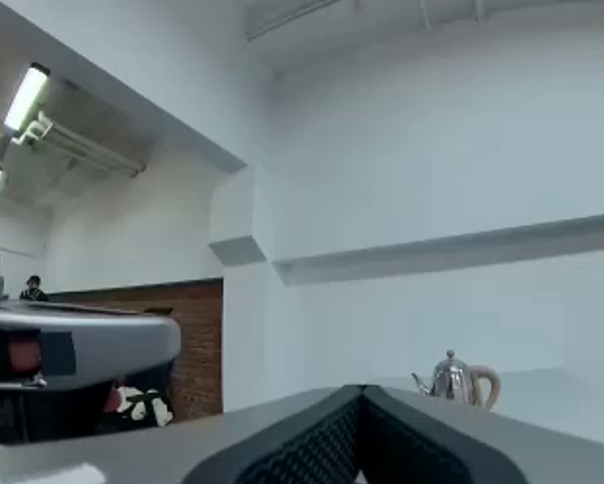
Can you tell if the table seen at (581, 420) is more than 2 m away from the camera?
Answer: no
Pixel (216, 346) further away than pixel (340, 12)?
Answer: yes
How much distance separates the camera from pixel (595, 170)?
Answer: 0.98 m
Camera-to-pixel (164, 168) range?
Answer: 3.02 m
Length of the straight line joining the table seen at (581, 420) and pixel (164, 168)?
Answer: 3.86 m
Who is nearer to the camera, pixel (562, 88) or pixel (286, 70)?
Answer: pixel (562, 88)
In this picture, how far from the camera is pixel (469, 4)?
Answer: 1.46 m
